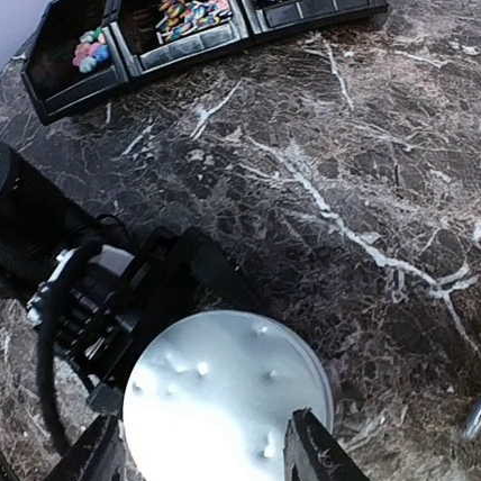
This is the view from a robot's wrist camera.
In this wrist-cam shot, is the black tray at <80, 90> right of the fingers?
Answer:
no
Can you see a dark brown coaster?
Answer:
no
